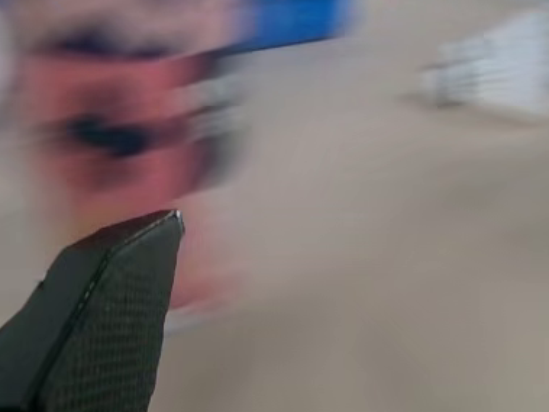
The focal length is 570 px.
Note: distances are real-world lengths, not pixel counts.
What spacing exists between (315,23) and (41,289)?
1.390ft

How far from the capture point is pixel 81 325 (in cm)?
6.8

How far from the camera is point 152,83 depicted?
0.147 m

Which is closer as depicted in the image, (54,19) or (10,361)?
(10,361)

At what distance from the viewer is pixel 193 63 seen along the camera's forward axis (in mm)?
150

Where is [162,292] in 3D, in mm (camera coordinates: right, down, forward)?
(-18, 14, 95)

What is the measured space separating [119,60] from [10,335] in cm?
8.9

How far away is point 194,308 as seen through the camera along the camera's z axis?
19.5cm

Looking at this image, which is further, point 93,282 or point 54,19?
point 54,19

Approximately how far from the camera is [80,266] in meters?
0.076

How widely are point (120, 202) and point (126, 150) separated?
0.016 metres

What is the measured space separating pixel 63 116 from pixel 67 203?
0.027 metres

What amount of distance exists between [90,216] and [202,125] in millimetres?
40

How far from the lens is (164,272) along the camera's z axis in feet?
0.314

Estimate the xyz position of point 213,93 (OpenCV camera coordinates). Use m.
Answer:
(-0.017, -0.031, 0.161)

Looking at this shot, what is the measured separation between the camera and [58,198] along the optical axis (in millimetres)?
165

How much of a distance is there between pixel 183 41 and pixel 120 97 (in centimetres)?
2.1

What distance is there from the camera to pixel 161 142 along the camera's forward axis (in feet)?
0.513

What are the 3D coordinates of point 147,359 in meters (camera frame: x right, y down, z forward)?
(-0.018, 0.022, 0.087)

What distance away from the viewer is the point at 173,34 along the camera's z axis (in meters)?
0.143
